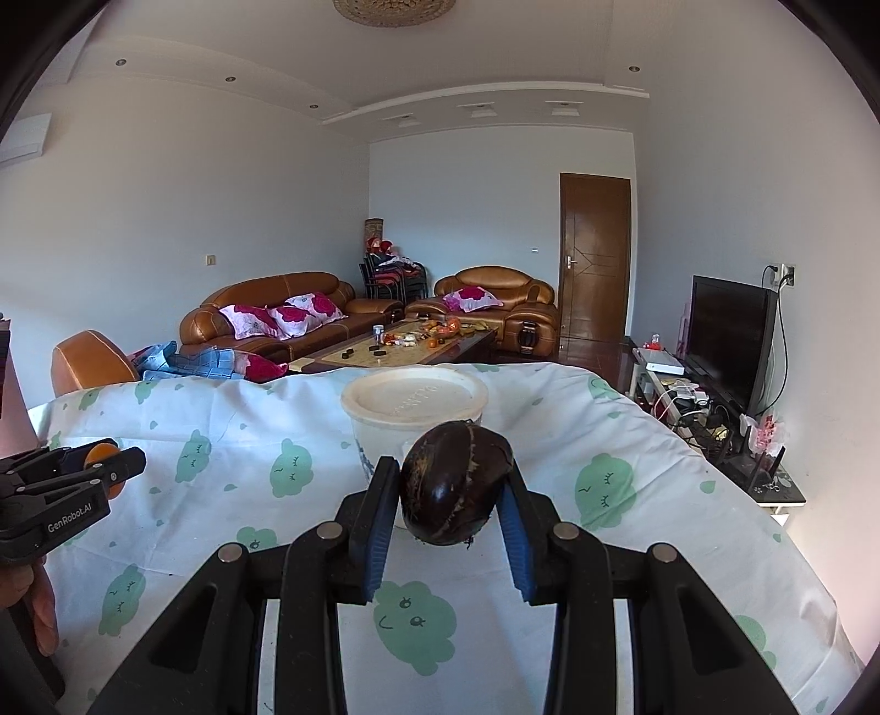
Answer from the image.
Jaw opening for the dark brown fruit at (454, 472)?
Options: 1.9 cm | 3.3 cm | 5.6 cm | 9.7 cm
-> 3.3 cm
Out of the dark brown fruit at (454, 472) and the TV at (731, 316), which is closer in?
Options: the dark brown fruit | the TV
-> the dark brown fruit
